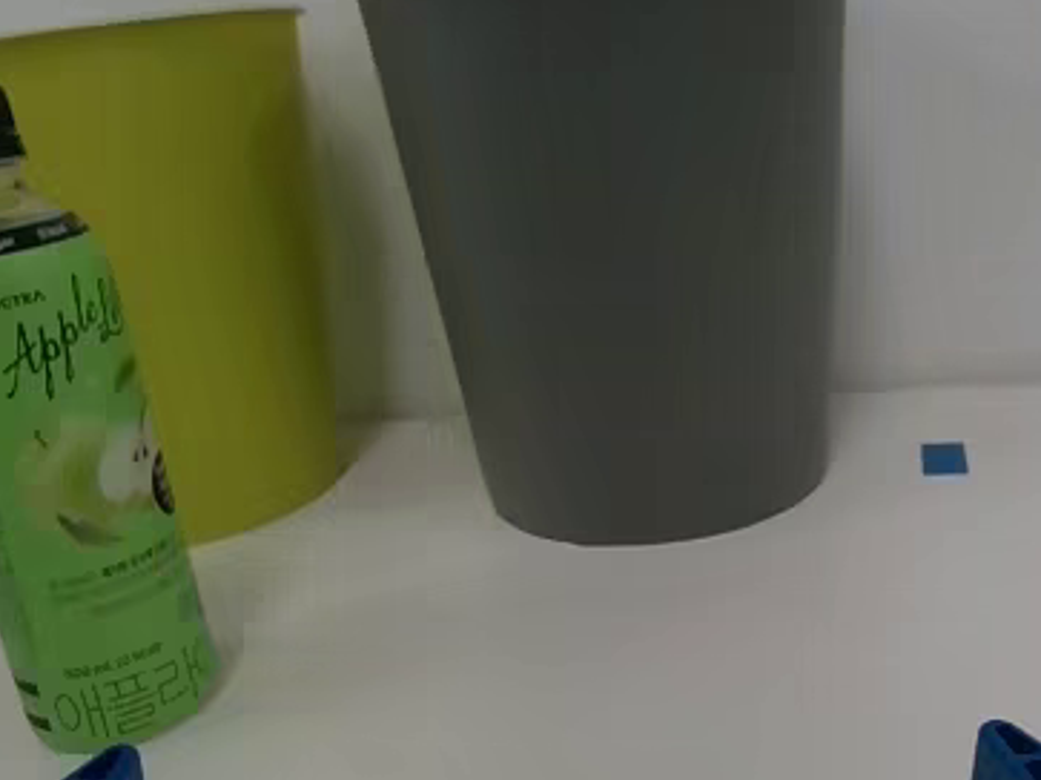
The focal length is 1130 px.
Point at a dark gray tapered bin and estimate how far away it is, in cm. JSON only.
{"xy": [629, 213], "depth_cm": 40.6}
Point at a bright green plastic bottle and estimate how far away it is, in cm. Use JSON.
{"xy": [18, 345], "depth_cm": 32.0}
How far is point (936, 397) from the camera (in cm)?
58.3
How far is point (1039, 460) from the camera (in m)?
0.489
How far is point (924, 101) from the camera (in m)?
0.551
